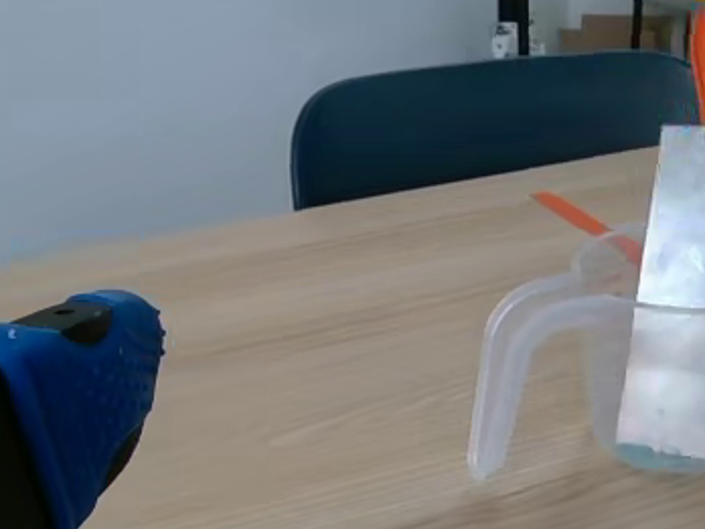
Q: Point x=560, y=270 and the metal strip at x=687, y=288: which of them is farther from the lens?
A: Point x=560, y=270
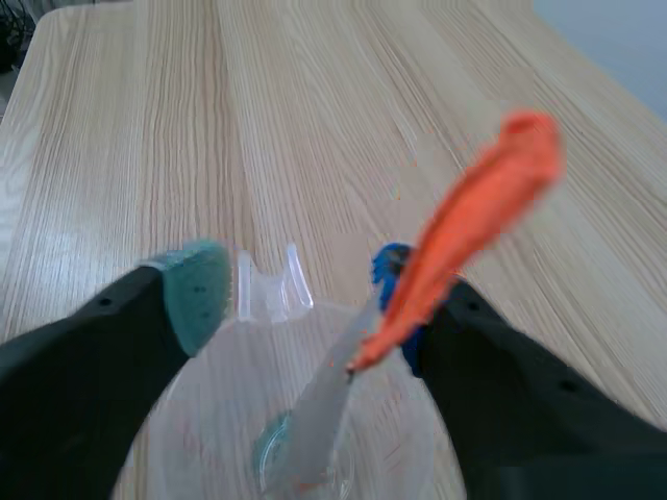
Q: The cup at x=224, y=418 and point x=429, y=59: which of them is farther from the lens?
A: Point x=429, y=59
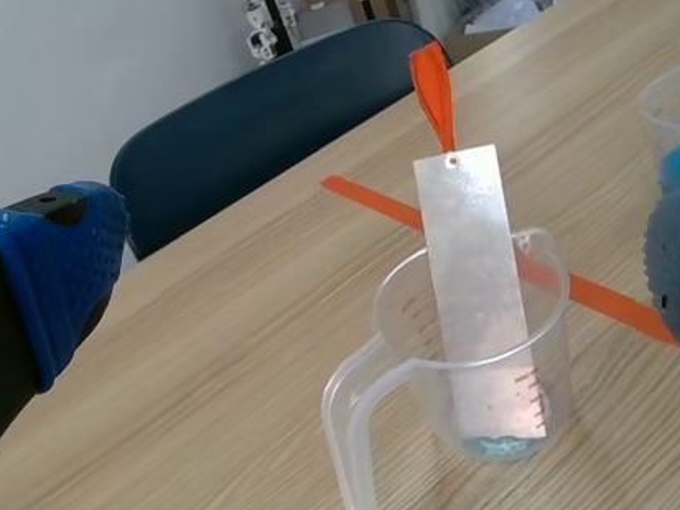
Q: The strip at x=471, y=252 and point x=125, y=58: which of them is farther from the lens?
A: Point x=125, y=58
